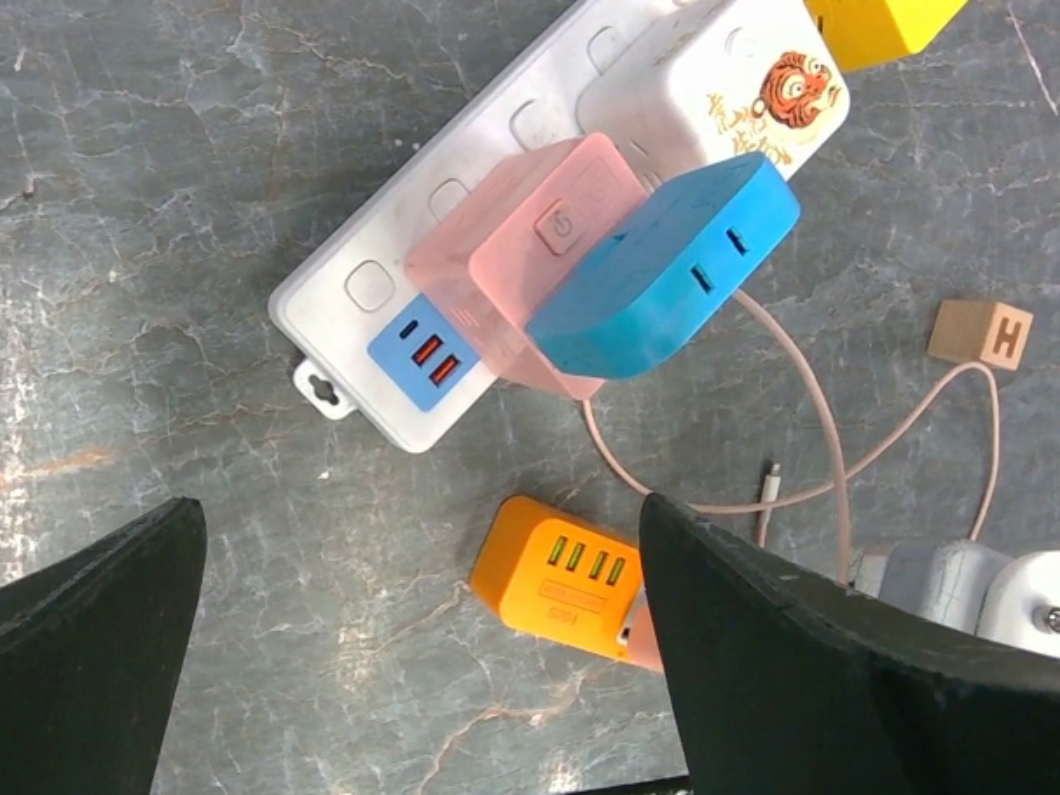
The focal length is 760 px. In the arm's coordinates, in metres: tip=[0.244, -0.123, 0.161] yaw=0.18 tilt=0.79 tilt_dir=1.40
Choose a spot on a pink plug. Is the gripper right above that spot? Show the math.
Pink plug: at (557, 193)
Going straight down, the gripper lands at: (291, 414)
Offset right in the picture ≈ 0.064 m
Offset up in the picture ≈ 0.073 m
Picture right, in the arm's axes = (cos(yaw), sin(yaw)) = (cos(0.18), sin(0.18)) = (0.984, 0.179)
Picture up, in the arm's axes = (-sin(yaw), cos(yaw)) = (-0.179, 0.984)
Move = offset right * picture right + offset up * picture up = 0.064 * (0.984, 0.179) + 0.073 * (-0.179, 0.984) = (0.050, 0.083) m
Goal = tip + move = (0.244, -0.123) + (0.050, 0.083) = (0.294, -0.040) m
Length of the move = sqrt(0.050^2 + 0.083^2) = 0.097 m
Lined up (within 0.02 m)? 0.097 >= 0.02, so no
